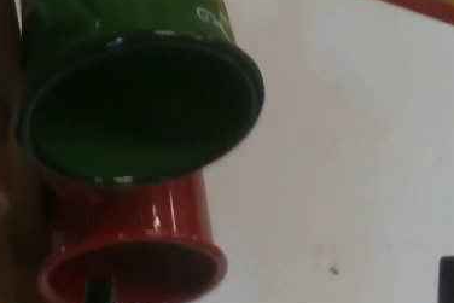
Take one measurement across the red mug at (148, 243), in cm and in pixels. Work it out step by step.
Real size ≈ 7.6 cm
Opposite edges: (51, 251), (211, 239)
Size in the image = √((211 − 51)² + (251 − 239)²) = 160 px
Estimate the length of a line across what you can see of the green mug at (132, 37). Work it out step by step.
Real size ≈ 7.4 cm
Opposite edges: (23, 40), (232, 35)
Size in the image = √((232 − 23)² + (40 − 35)²) = 209 px
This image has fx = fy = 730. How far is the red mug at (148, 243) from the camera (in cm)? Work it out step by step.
Distance = focal length × real size / size in the image = 730 × 7.6 / 160 = 34.7 cm
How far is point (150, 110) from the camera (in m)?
0.303
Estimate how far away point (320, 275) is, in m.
0.461
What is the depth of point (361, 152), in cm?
50.5
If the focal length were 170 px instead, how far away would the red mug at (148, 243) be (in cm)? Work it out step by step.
Distance = focal length × real size / size in the image = 170 × 7.6 / 160 = 8.1 cm
